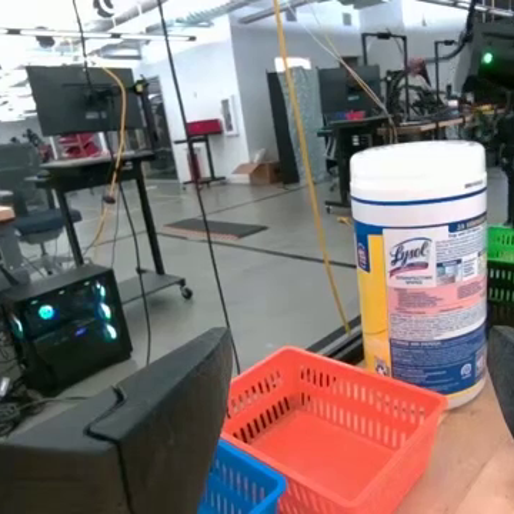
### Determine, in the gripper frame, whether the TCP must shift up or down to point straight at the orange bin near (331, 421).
Move the gripper down.

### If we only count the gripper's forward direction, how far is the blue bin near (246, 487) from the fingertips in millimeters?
Something like 112 mm.

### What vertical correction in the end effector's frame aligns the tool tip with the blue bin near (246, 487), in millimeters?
Move 161 mm down.

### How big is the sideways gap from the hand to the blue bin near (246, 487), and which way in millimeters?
Probably 51 mm left.

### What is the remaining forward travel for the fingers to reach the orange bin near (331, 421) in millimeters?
About 215 mm.

